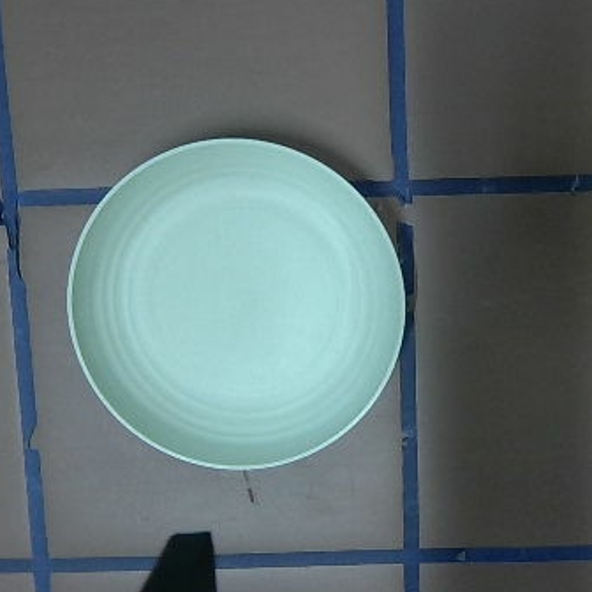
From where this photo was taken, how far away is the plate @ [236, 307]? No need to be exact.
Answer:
0.50m
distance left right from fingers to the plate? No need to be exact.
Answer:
0.11m left
